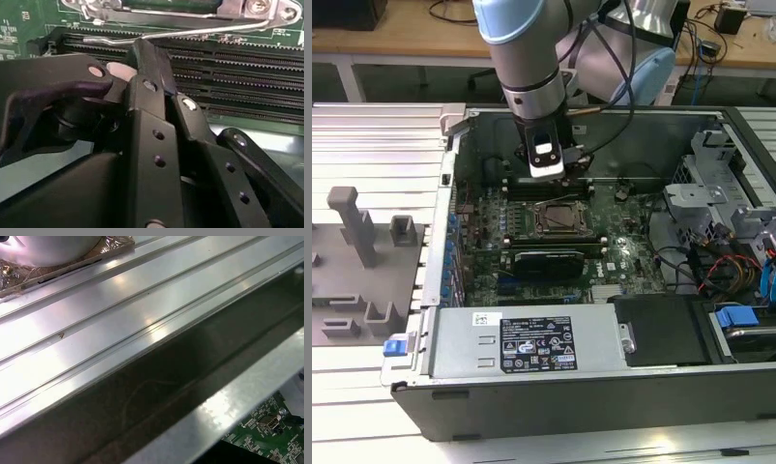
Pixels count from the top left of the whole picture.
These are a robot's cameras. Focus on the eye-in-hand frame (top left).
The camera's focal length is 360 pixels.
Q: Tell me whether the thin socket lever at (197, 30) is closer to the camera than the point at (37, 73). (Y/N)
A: N
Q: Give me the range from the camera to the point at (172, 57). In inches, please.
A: 6.7in
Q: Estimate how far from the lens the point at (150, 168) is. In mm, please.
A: 81mm
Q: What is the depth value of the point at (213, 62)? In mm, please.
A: 167mm
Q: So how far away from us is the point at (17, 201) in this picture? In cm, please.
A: 6.6cm
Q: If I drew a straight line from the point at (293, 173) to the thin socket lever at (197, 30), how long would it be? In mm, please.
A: 81mm
